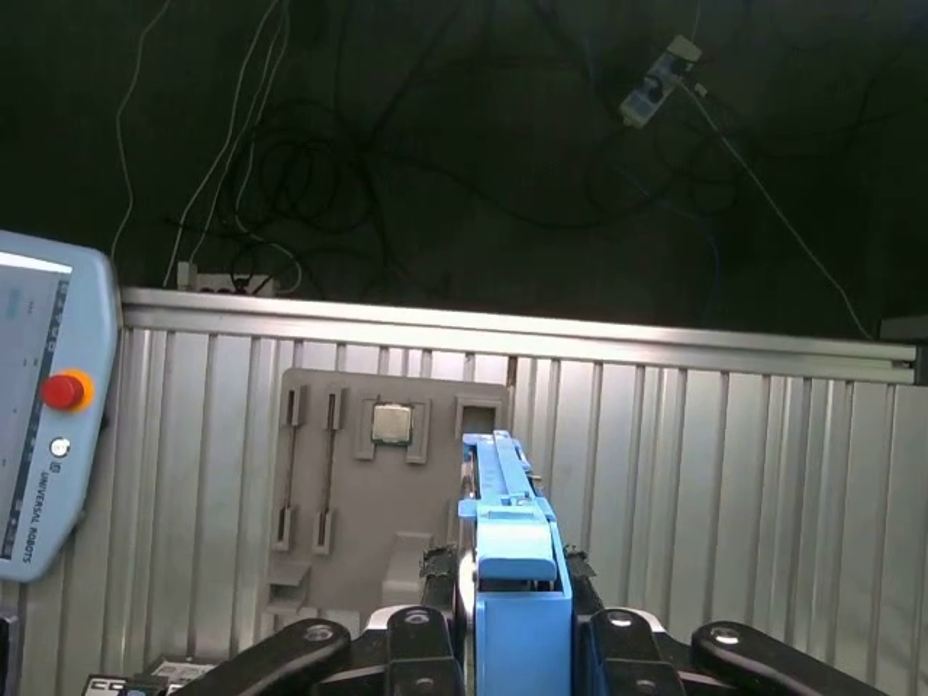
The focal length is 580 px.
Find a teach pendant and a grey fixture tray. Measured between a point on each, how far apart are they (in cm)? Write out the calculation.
Teach pendant: pixel (36, 421), depth ≈ 49.4 cm
Grey fixture tray: pixel (341, 500), depth ≈ 52.1 cm
Offset across the image ≈ 27.1 cm
Depth offset = 52.1 − 49.4 = 2.7 cm
Straight-line distance = √(offset across the image² + depth offset²) = √(27.1² + 2.7²) = 27.2 cm
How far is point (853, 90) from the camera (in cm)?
136.0
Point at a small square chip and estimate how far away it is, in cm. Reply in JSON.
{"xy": [389, 424], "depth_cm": 51.1}
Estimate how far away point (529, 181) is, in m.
1.356
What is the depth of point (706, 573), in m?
0.532
